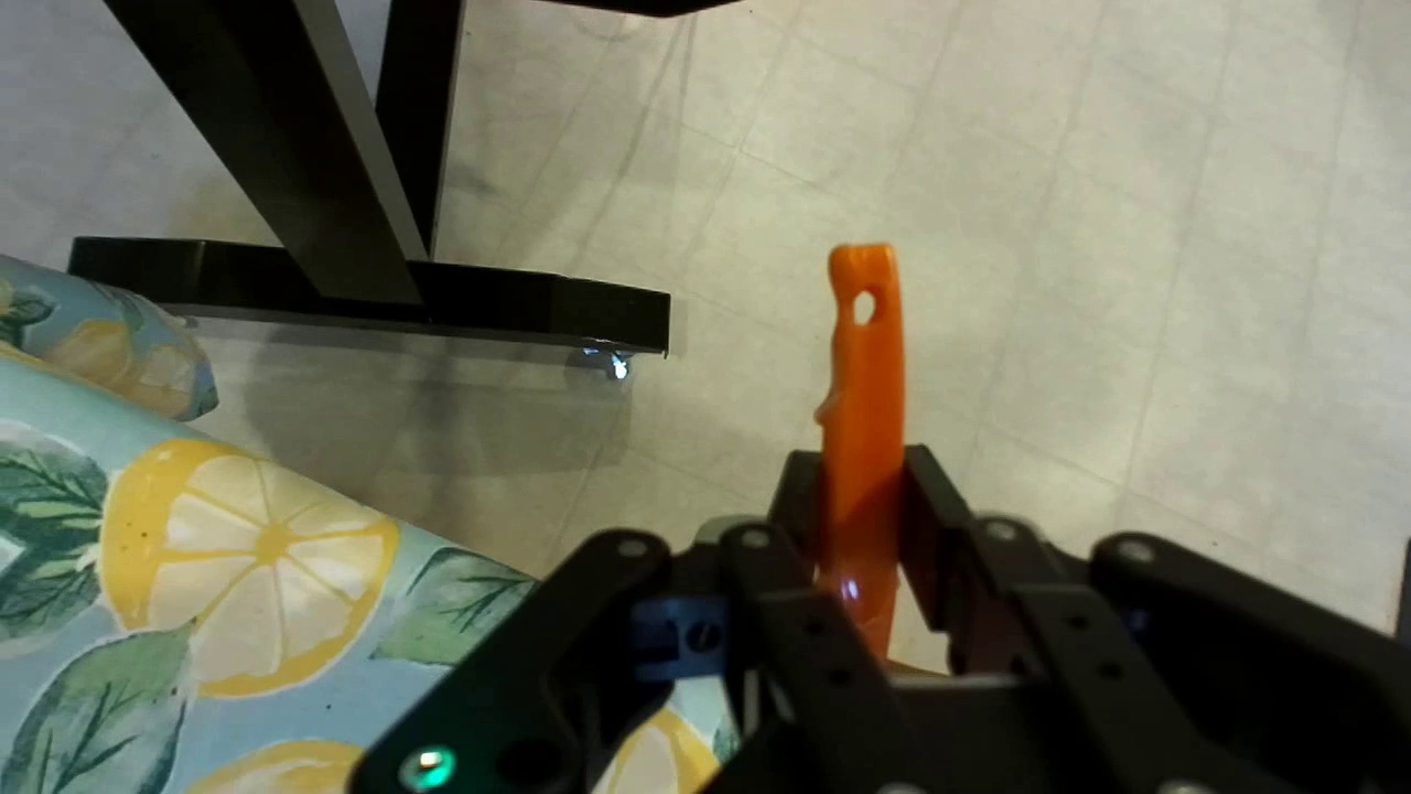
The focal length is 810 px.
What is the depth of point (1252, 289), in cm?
126.1
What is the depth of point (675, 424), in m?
1.04
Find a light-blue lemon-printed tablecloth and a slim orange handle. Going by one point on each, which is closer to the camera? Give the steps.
Light-blue lemon-printed tablecloth: pixel (265, 553), depth ≈ 21.8 cm
Slim orange handle: pixel (865, 407), depth ≈ 15.7 cm
Depths: 15.7 < 21.8
Answer: slim orange handle
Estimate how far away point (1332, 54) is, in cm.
142.8
